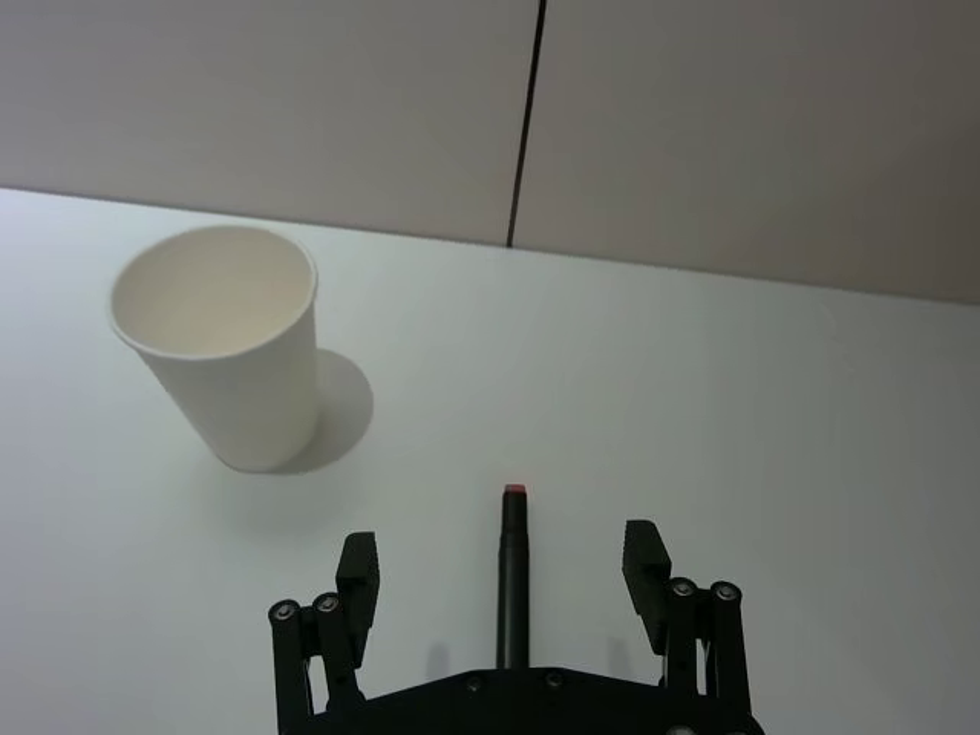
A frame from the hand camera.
Input: Please, the length of the cup?
(1) 0.117 m
(2) 0.254 m
(3) 0.553 m
Output: 1
Input: Grasp planning: width of the cup?
(1) 0.075 m
(2) 0.138 m
Output: 1
Input: How much distance separates the camera from the cup?
(1) 0.314 m
(2) 0.181 m
Output: 1
